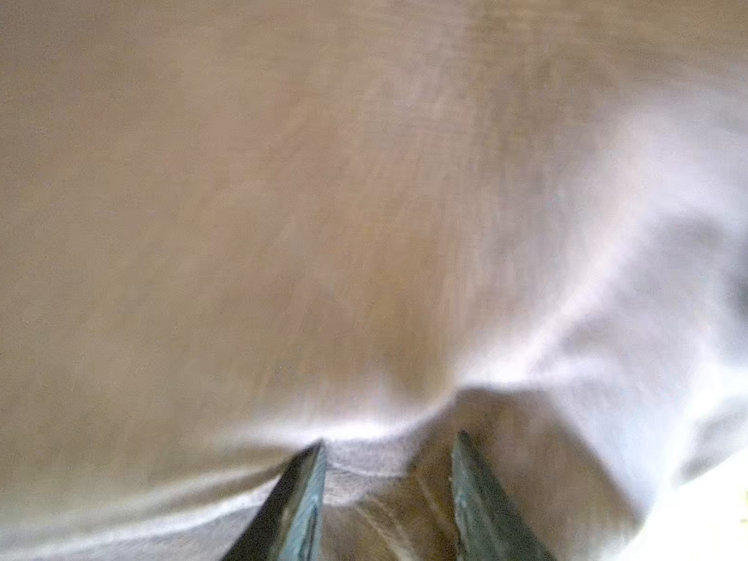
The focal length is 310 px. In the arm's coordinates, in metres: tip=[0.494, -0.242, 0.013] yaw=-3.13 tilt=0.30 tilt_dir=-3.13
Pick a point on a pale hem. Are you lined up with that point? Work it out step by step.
Pale hem: at (362, 461)
Where the gripper would land: (381, 450)
Gap right in the picture ≈ -0.006 m
Gap up in the picture ≈ -0.004 m
Picture right, in the arm's axes = (cos(yaw), sin(yaw)) = (cos(-3.13), sin(-3.13)) = (-1.000, -0.012)
Picture up, in the arm's axes = (-sin(yaw), cos(yaw)) = (0.012, -1.000)
Move = gap right × picture right + gap up × picture up = -0.006 × (-1.000, -0.012) + (-0.004) × (0.012, -1.000) = (0.006, 0.004) m
Target = tip + move = (0.494, -0.242) + (0.006, 0.004) = (0.500, -0.238) m
Length of the move = √(0.006² + 0.004²) = 0.007 m
Lined up (within 0.02 m)? 0.007 < 0.02, so yes
